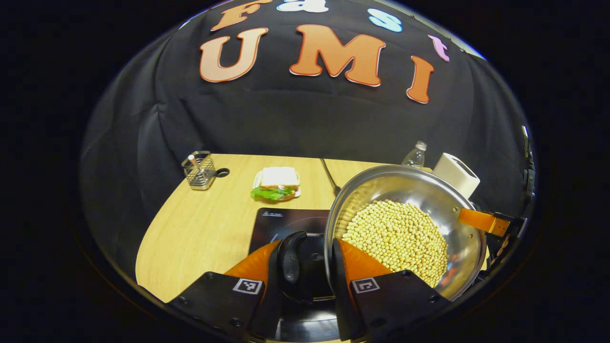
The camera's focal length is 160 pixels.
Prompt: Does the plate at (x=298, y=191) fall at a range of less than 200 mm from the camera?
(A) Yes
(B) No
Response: (B)

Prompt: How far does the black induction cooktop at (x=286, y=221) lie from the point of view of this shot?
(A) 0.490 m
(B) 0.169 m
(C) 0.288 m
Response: (C)

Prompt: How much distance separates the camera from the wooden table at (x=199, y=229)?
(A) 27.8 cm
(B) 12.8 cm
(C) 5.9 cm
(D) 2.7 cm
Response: (A)

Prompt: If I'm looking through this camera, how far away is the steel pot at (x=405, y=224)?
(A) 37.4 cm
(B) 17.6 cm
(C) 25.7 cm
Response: (B)

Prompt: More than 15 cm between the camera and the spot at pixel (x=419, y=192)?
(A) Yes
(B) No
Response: (A)

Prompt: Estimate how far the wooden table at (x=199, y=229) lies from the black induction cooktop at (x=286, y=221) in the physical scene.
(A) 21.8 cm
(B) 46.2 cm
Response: (A)

